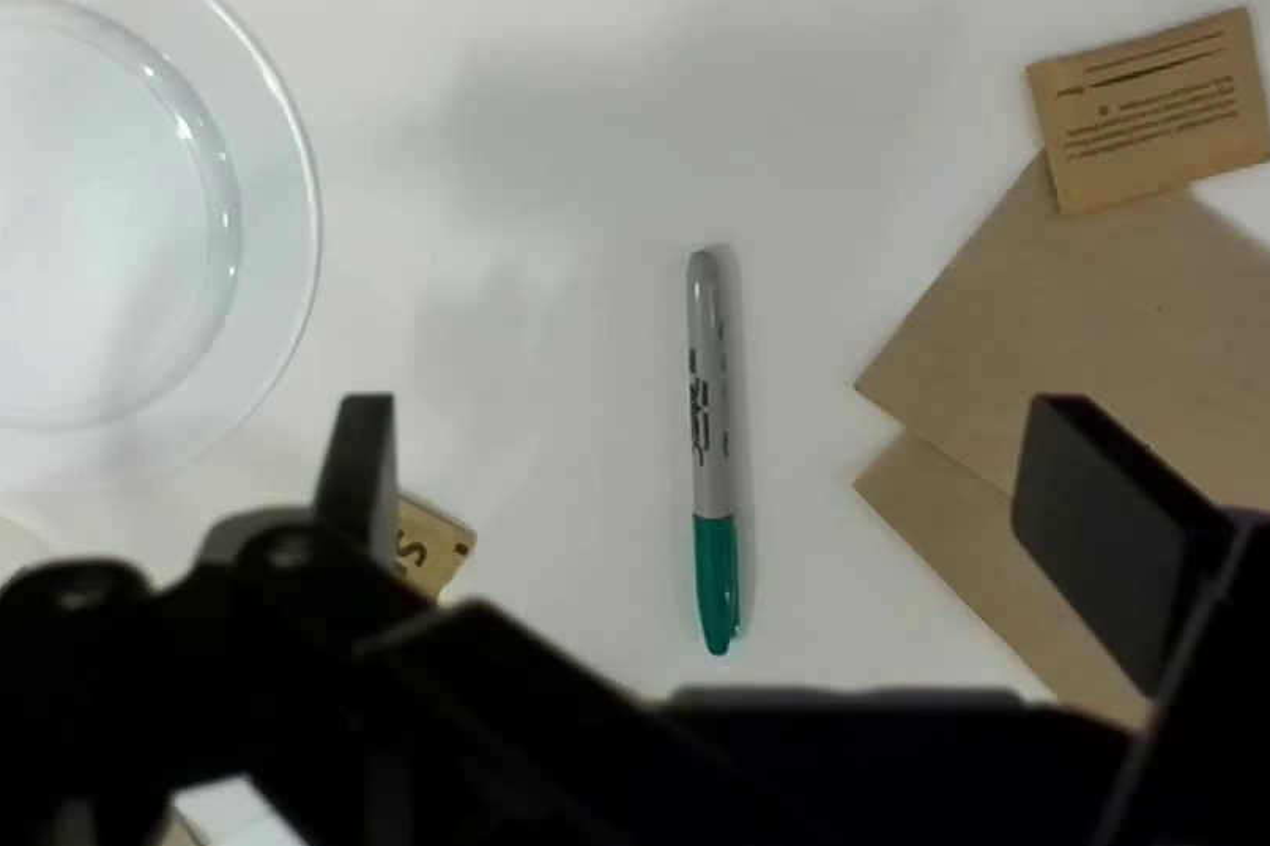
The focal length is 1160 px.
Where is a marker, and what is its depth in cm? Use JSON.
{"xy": [705, 276], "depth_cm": 36.7}
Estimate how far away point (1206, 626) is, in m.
0.096
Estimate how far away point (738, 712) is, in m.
0.096
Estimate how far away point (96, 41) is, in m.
0.362
